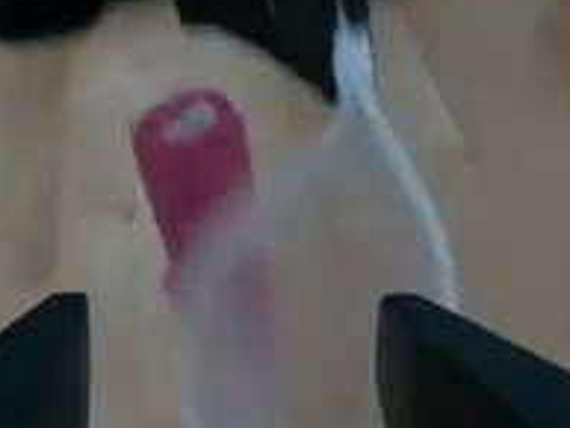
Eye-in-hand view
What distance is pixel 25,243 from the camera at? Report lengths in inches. Pixel 25,243 sits about 19.2 inches away.
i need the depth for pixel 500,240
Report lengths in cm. I'd estimate 45.9 centimetres.
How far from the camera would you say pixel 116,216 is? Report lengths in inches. I'd say 19.6 inches.
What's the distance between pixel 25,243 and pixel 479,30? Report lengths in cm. About 30.0 centimetres apart.
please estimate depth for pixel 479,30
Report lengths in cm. Looks like 59.5 centimetres.
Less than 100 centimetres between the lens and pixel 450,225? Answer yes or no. yes
